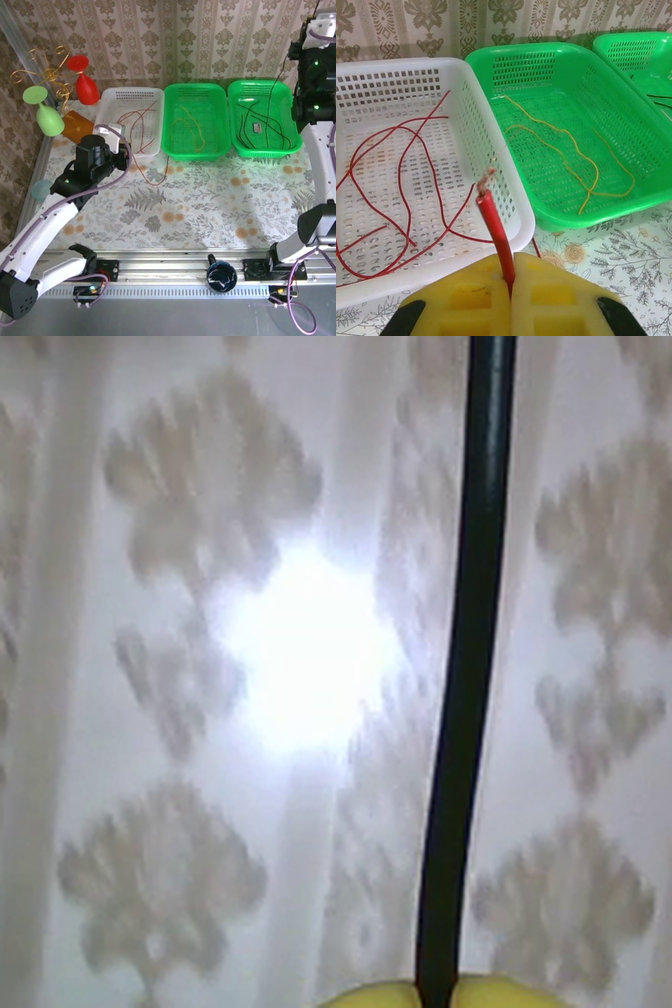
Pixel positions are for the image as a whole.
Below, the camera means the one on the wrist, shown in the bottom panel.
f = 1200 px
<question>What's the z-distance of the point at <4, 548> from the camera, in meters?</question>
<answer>0.376 meters</answer>
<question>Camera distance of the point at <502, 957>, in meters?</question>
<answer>0.429 meters</answer>
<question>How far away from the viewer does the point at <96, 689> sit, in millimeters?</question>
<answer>390 millimeters</answer>
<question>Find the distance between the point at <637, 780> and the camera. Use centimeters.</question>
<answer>41.9 centimeters</answer>
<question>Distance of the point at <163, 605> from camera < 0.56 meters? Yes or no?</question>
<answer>yes</answer>
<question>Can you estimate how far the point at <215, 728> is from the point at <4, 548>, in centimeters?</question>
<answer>8.8 centimeters</answer>
